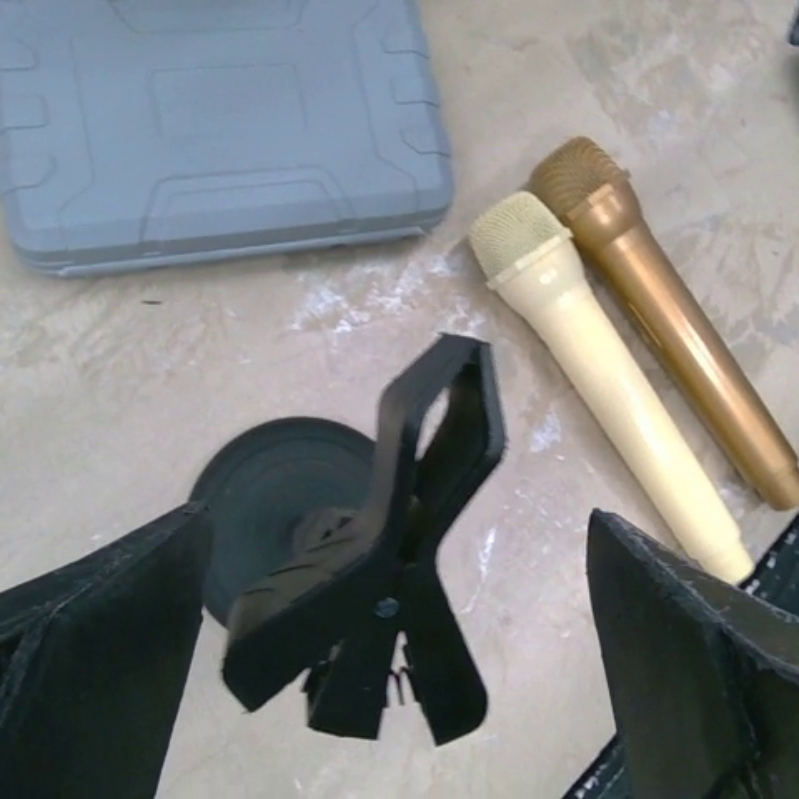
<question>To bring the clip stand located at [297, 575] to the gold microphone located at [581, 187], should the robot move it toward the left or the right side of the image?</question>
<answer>right</answer>
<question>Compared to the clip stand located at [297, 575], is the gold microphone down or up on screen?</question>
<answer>up</answer>
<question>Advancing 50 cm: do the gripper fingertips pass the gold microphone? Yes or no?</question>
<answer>yes</answer>
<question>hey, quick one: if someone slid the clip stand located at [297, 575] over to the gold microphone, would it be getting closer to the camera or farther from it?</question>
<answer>farther</answer>
